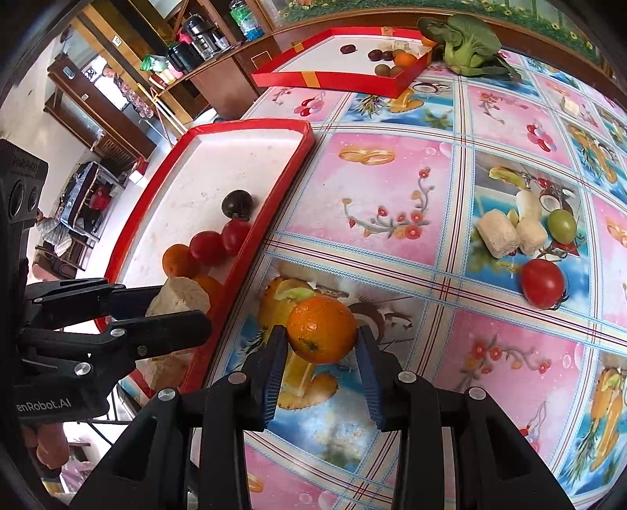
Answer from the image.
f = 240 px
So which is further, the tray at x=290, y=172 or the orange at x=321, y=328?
the tray

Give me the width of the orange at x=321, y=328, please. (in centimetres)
3.3 centimetres

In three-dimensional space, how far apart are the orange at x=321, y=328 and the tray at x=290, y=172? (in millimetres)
146 millimetres

